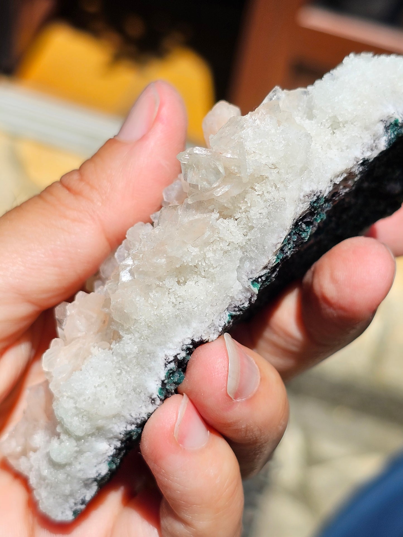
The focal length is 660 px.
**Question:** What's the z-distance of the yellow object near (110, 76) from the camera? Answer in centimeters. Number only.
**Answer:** 93.6

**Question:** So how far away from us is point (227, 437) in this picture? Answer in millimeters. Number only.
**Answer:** 332

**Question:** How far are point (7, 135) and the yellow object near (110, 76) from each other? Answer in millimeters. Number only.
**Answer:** 282

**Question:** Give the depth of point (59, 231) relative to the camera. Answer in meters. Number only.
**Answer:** 0.342

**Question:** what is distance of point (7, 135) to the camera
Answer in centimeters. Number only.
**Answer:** 69.8

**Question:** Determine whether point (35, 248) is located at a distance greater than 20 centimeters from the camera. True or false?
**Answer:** true

